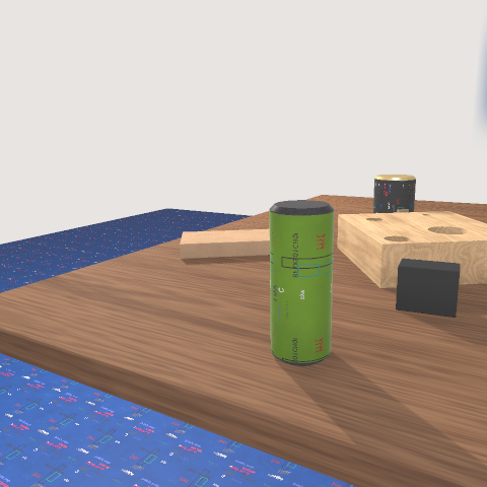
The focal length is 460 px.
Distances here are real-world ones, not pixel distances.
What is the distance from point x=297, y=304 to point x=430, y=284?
18.8 centimetres
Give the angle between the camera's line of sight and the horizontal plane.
13 degrees
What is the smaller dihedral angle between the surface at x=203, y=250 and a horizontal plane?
90 degrees
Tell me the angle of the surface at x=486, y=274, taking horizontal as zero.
90 degrees
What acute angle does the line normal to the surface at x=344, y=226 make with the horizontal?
1 degree
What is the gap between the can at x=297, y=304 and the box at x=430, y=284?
12.4 centimetres
